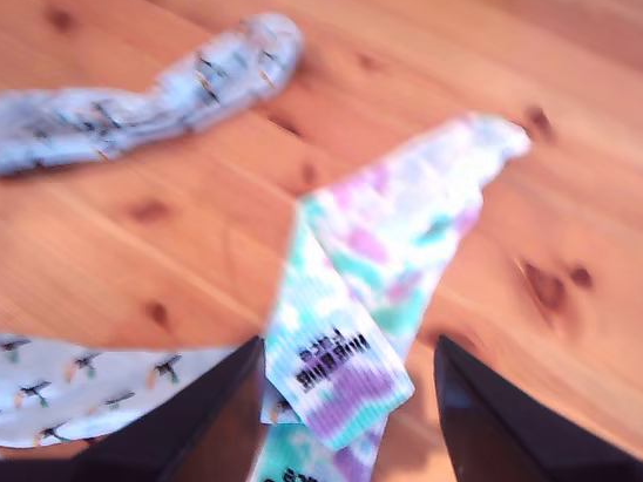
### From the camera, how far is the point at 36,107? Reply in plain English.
The distance between the lens and the point at 36,107 is 0.467 meters.

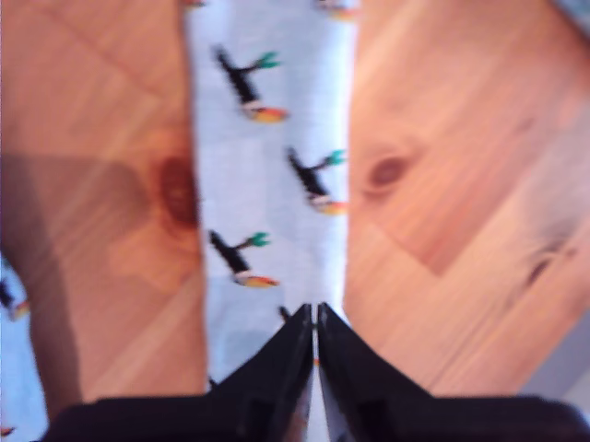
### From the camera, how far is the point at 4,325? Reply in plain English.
The distance between the lens and the point at 4,325 is 0.131 meters.

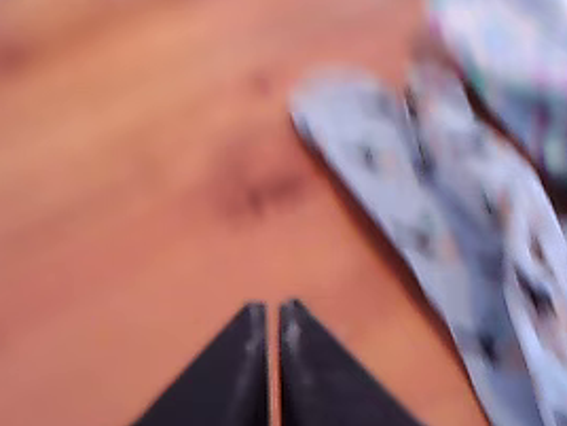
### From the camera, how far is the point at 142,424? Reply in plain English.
The distance between the lens and the point at 142,424 is 0.098 meters.

